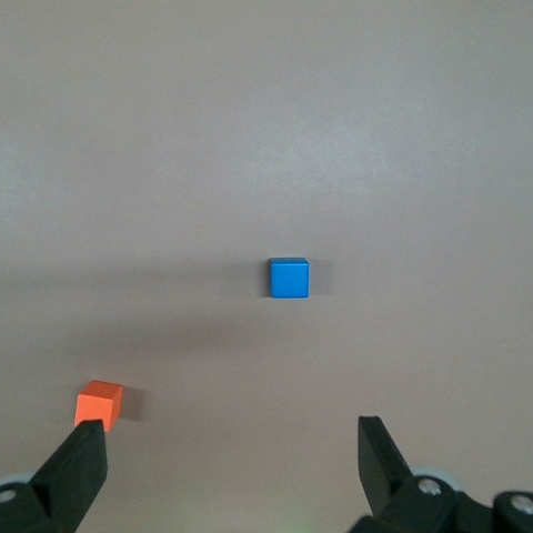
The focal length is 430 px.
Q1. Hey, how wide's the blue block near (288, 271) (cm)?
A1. 4.9 centimeters

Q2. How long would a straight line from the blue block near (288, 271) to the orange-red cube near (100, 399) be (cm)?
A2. 31.7 centimeters

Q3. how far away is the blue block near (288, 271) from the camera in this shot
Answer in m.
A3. 0.571 meters

